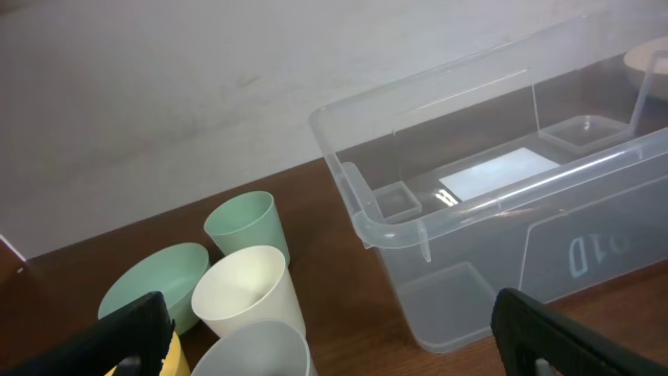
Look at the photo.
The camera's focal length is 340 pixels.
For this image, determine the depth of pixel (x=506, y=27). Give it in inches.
23.0 inches.
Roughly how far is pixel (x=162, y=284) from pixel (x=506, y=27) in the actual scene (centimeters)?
66.8 centimeters.
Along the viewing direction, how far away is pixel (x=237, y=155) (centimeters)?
60.8 centimeters.
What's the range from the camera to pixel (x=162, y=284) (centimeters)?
41.0 centimeters.
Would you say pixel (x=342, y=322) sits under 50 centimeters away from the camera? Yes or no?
Yes.
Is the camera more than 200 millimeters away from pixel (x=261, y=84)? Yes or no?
Yes.
